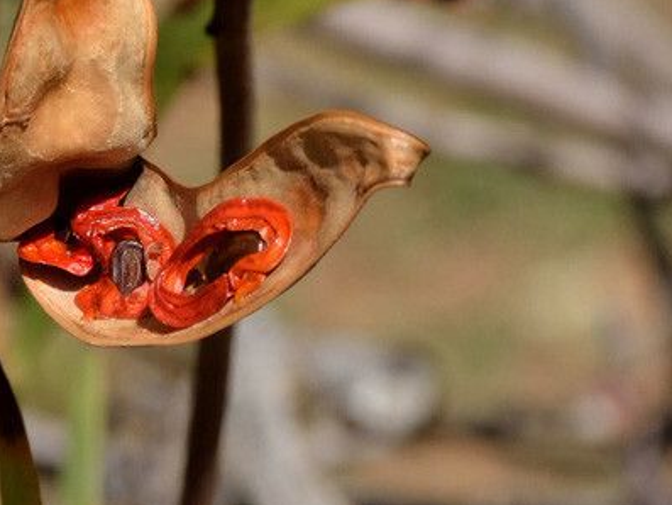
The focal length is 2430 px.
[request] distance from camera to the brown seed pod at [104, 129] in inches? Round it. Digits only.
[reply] 7
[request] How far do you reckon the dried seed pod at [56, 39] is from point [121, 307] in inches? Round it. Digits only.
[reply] 1
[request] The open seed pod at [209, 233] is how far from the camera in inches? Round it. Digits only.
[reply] 8
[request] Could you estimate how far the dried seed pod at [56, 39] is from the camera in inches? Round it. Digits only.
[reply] 7
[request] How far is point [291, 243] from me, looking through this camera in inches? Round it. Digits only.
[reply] 7
